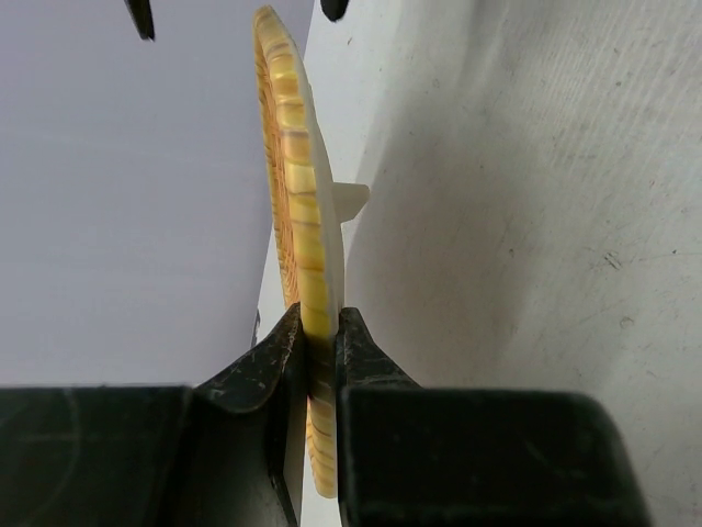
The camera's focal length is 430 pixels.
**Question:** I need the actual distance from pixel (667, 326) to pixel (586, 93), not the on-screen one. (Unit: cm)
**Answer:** Around 8.4 cm.

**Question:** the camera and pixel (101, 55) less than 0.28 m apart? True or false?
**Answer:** False

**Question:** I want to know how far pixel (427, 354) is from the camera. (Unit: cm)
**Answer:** The depth is 23.3 cm.

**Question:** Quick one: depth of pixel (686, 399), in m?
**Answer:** Pixel (686, 399) sits about 0.115 m away.

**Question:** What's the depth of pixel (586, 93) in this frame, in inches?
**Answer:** Roughly 5.9 in.

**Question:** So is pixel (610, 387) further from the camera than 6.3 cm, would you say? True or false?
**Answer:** True

